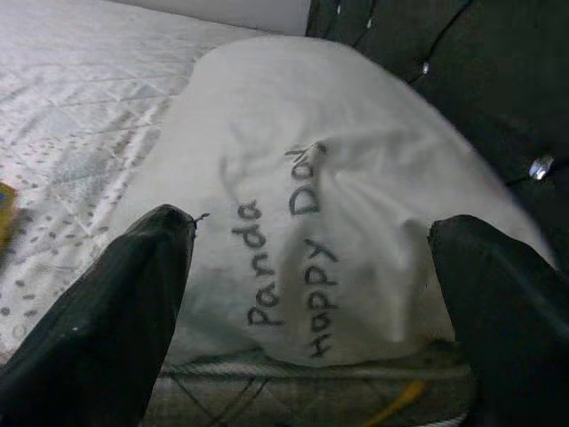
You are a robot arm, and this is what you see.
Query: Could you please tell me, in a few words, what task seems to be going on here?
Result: Possibly picking up or placing a pillow.
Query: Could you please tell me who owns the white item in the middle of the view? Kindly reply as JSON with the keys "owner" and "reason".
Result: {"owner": null, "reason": "The photo does not show who owns it, so I cannot tell."}
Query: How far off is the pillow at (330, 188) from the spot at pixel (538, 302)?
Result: 0.186 m.
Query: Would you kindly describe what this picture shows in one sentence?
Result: Two dark gripper fingers are positioned around a white pillow with "Panda" and "Happy Day" handwritten on it, resting against a dark tufted surface with shiny buttons, beside a pale quilted surface.
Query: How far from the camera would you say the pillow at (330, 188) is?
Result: 0.245 m.
